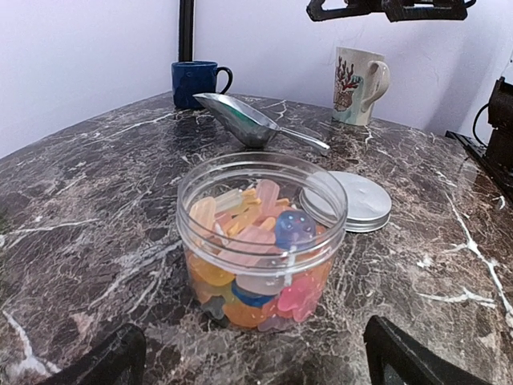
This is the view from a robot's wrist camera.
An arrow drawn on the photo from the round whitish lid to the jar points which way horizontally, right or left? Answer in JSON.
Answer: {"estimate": "left"}
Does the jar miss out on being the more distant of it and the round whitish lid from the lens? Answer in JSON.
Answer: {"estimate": "yes"}
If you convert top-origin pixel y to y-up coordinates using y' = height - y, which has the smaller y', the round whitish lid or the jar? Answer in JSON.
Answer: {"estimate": "the jar"}
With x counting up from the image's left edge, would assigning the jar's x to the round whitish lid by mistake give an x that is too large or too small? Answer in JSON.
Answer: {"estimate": "too small"}
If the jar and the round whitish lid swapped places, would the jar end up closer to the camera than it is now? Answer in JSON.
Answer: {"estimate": "no"}
